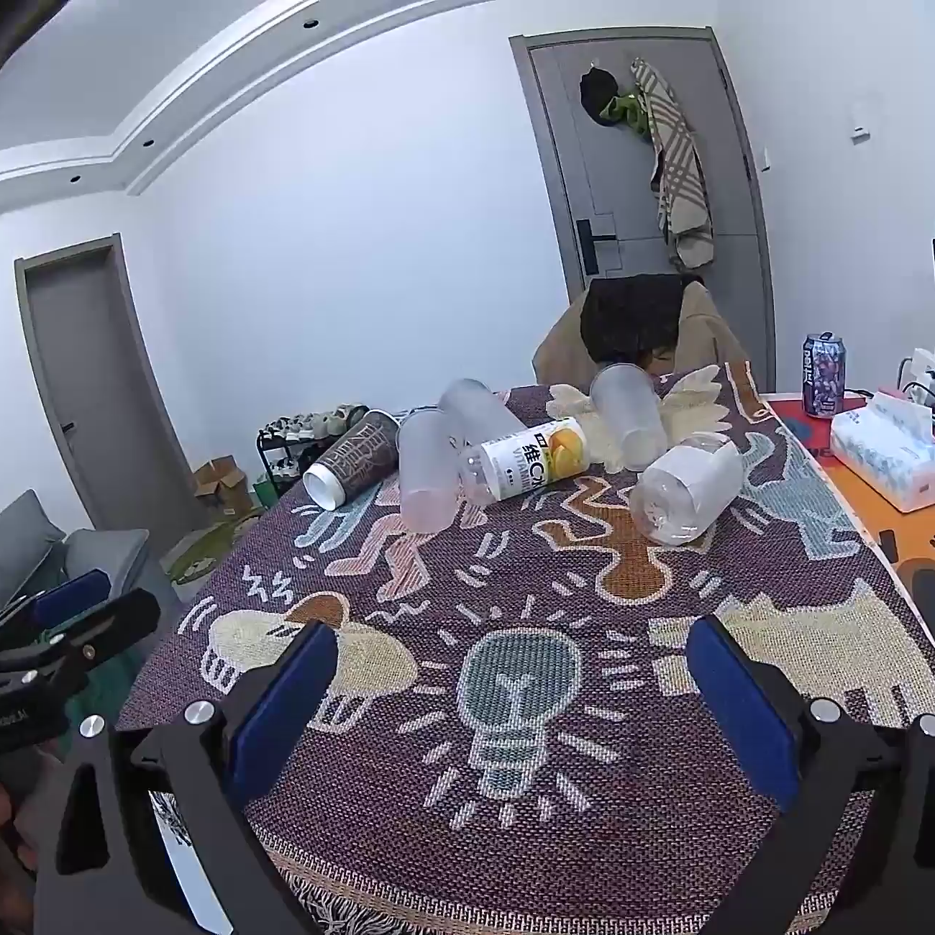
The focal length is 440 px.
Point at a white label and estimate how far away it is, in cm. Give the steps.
Location: (539, 456)
Opposite edges: (486, 473), (585, 441)
Size in pixels = √((585 − 486)² + (473 − 441)²) = 104 px
Real size ≈ 10.9 cm
Depth = focal length × real size ÷ size in pixels = 440 × 10.9 ÷ 104 = 46.1 cm
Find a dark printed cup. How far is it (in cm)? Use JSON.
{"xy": [364, 456], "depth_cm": 53.9}
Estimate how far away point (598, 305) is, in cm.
108.8
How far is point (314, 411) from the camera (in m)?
2.149
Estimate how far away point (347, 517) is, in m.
0.509
